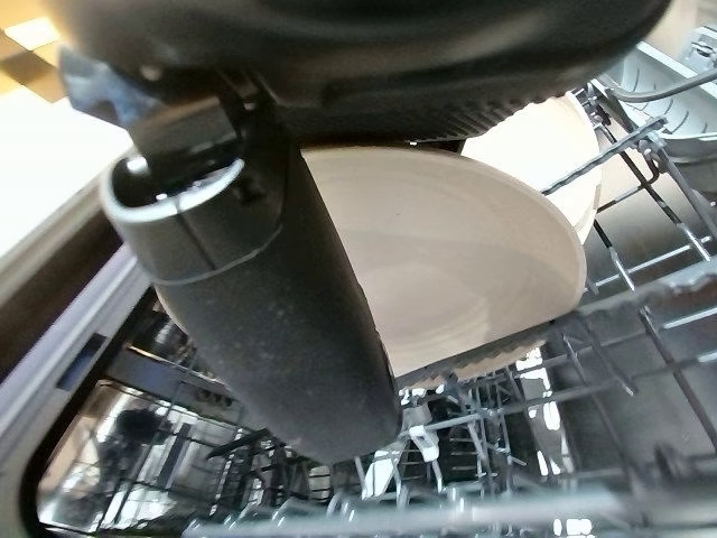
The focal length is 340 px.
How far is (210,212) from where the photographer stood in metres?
0.050

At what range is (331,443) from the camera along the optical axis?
9.1cm

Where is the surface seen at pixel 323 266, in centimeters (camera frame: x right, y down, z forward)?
(-0.7, -0.3, 6.5)

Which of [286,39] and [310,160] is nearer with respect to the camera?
[286,39]

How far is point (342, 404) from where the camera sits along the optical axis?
8.1 centimetres

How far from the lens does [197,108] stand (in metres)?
0.045

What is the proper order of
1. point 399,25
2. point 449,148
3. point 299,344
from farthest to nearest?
point 449,148
point 299,344
point 399,25

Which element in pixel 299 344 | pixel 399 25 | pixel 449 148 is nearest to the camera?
pixel 399 25

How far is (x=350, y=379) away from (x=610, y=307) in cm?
17.2

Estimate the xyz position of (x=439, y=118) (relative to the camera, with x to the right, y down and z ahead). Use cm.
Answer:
(1.6, -3.1, 6.6)

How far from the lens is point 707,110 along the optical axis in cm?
24.1

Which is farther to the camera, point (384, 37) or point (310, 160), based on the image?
point (310, 160)

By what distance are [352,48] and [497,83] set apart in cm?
2.4

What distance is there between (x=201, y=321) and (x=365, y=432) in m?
0.054

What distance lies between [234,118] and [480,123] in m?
0.050

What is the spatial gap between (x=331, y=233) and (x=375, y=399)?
4.5 cm

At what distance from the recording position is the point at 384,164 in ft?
0.296

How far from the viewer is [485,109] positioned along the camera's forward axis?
6.3cm

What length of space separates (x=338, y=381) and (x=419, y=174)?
6.0cm

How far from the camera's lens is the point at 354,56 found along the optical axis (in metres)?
0.045

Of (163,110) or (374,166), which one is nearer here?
(163,110)

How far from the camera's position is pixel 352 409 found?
0.084 metres

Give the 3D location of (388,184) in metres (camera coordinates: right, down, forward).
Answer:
(0.008, -0.027, 0.095)
